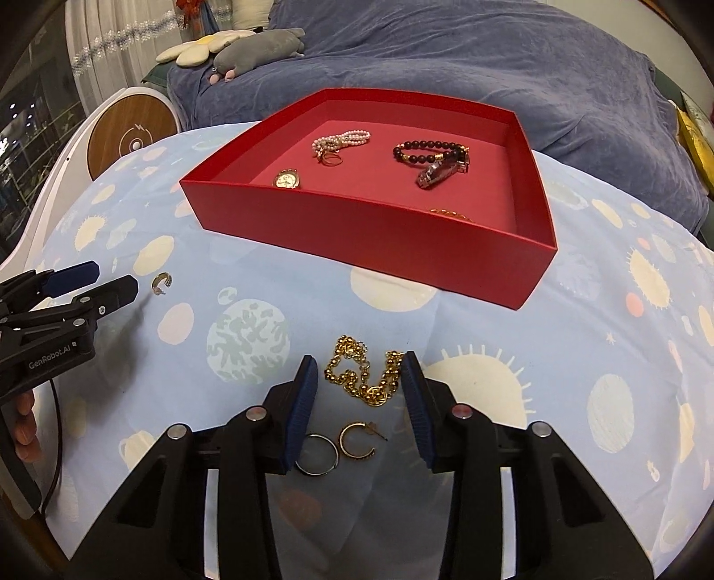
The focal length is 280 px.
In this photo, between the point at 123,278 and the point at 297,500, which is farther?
the point at 123,278

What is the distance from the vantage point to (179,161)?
30.8 cm

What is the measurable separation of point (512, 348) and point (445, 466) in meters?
0.085

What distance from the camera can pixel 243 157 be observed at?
21.5cm

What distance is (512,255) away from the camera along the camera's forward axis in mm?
110

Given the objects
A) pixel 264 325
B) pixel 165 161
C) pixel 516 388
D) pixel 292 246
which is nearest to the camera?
pixel 516 388

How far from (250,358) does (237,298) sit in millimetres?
42

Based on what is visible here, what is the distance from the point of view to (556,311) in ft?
0.442

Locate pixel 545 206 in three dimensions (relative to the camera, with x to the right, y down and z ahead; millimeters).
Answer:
(102, -45, 119)

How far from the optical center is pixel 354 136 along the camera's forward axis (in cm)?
26.2

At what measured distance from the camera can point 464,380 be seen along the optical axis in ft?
0.387

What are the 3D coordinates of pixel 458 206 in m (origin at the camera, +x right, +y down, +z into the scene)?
(0.078, -0.064, 0.194)

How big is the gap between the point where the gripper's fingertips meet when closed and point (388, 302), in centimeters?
3.7

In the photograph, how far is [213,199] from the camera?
161mm

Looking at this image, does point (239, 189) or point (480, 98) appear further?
point (480, 98)

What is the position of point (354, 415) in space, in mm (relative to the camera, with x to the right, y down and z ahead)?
(-1, 55, 113)

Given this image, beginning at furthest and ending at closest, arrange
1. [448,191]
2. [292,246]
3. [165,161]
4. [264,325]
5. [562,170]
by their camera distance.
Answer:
[165,161]
[562,170]
[448,191]
[292,246]
[264,325]

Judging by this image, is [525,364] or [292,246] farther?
[292,246]

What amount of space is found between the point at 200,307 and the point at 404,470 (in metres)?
0.146

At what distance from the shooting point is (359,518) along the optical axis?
0.273ft

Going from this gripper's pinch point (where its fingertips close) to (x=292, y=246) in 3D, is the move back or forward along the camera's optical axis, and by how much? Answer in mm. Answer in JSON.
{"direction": "forward", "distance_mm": 41}

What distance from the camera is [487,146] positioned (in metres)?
0.259

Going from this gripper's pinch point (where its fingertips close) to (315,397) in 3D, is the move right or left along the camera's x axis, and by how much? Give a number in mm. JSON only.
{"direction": "left", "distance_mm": 20}

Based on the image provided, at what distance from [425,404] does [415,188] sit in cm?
17.8

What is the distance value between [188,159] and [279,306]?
0.322 m

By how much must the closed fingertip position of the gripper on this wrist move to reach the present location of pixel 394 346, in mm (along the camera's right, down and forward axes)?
(17, -9, 3)

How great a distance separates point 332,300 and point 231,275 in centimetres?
7.2
